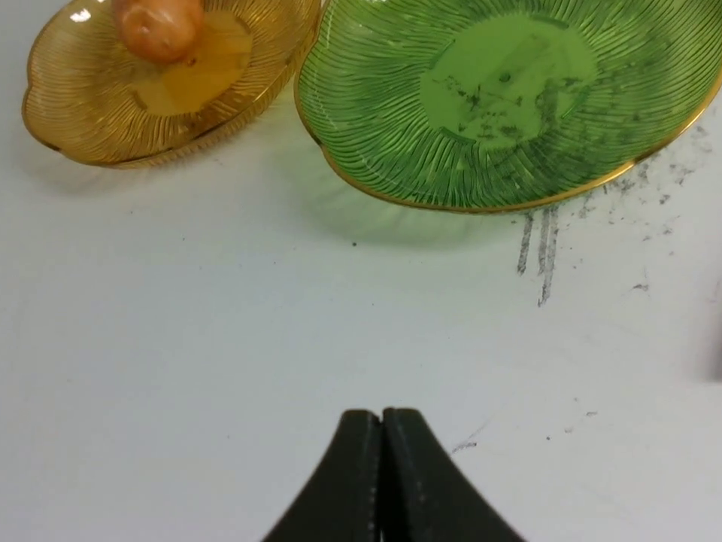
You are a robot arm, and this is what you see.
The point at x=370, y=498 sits 8.6 cm from the camera.
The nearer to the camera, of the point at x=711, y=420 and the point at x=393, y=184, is the point at x=711, y=420.
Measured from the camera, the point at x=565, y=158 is 39.5 cm away.
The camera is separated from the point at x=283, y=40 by 51.2 cm.
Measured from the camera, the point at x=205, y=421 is 40.4 cm away.
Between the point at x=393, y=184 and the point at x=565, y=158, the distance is 10.0 cm.
